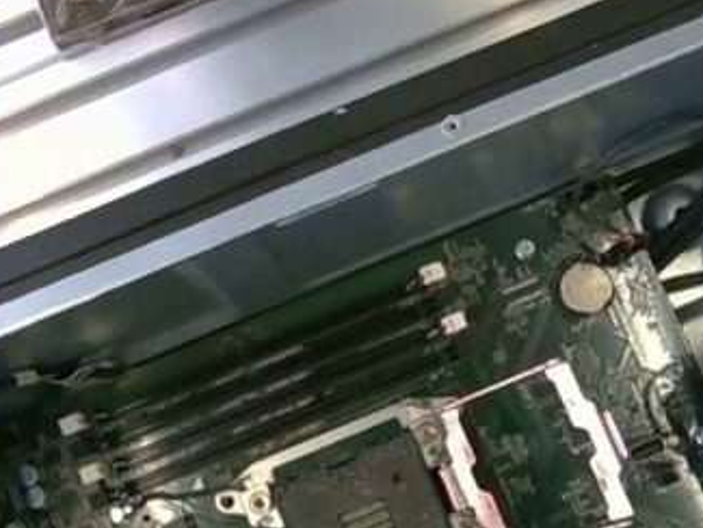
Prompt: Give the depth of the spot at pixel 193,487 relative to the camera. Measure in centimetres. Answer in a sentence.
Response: The photo places the spot at pixel 193,487 at a depth of 32.6 centimetres.

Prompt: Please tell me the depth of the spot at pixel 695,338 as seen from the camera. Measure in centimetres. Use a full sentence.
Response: The distance between the camera and the spot at pixel 695,338 comes out to 34.8 centimetres.

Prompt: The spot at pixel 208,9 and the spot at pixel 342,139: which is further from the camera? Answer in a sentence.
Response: Looking at the spot at pixel 208,9 and the spot at pixel 342,139, the one further back is the spot at pixel 208,9.

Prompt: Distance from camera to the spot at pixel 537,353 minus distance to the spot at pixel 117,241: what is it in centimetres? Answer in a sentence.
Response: The spot at pixel 537,353 is farther from the camera than the spot at pixel 117,241 by 14.1 centimetres.

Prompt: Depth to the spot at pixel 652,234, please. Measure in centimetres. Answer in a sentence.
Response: The camera sees the spot at pixel 652,234 at a depth of 35.8 centimetres.

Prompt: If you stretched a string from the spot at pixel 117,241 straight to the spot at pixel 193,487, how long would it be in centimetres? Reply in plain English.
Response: Straight-line distance, the spot at pixel 117,241 to the spot at pixel 193,487: 16.2 centimetres.

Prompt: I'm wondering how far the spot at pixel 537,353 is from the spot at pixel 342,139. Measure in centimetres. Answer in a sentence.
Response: The vector from the spot at pixel 342,139 to the spot at pixel 537,353 has a length of 16.9 centimetres.

